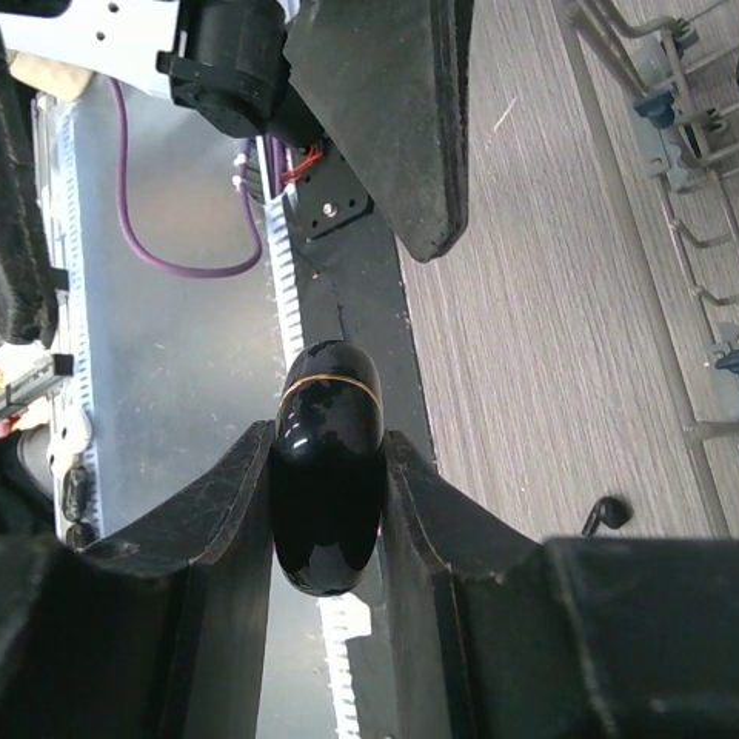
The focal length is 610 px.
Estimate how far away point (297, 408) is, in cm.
12.0
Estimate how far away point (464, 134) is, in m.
0.129
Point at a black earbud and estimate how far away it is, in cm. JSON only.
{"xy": [611, 511], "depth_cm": 32.5}
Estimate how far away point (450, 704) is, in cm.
6.1
